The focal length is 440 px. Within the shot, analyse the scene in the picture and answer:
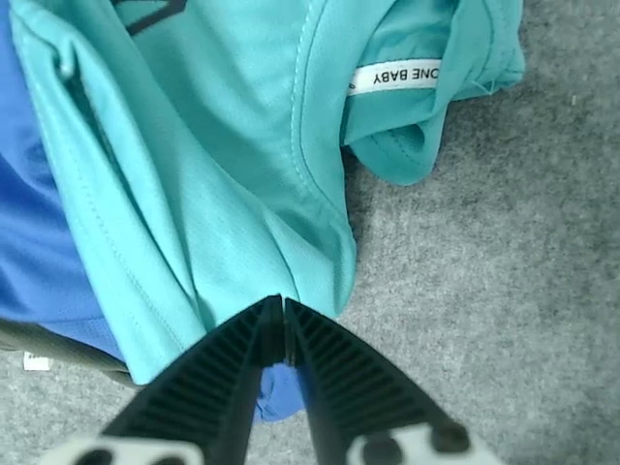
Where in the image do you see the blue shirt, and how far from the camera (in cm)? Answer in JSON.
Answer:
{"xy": [39, 243], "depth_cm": 14.0}

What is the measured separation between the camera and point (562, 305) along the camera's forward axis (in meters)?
0.201

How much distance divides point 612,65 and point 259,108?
5.70 inches

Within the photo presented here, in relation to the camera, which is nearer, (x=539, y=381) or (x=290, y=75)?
(x=290, y=75)

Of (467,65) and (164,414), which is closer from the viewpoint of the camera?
(164,414)

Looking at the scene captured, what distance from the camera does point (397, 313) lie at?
0.207m

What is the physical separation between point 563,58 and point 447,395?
15.8cm

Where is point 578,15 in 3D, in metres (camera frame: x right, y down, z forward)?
(0.106, -0.086, 0.172)

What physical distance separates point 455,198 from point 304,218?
7.5cm

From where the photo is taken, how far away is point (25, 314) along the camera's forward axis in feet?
0.496

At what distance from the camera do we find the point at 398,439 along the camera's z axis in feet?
0.245

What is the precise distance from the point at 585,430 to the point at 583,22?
187 mm

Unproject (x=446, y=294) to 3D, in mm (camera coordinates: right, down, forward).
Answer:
(64, 29, 203)

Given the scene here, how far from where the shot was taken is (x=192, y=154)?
122mm

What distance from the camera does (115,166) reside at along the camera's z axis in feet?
0.356

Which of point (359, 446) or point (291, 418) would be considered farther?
point (291, 418)

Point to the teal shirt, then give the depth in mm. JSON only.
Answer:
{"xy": [224, 145], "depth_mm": 139}

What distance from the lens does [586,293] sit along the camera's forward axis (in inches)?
7.82

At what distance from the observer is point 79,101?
0.320 ft
